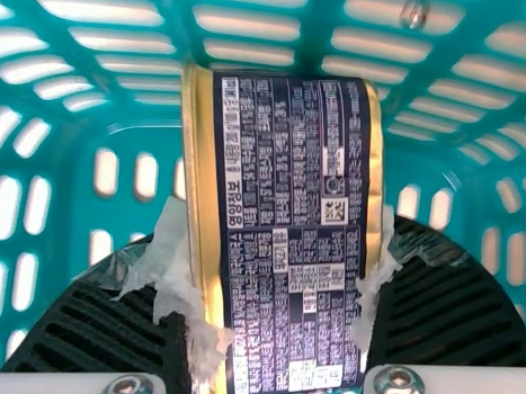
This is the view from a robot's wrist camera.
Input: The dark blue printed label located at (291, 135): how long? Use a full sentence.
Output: The span of the dark blue printed label located at (291, 135) along its longest direction is 3.1 inches.
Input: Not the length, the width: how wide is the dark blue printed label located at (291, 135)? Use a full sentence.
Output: The dark blue printed label located at (291, 135) measures 1.4 inches across.
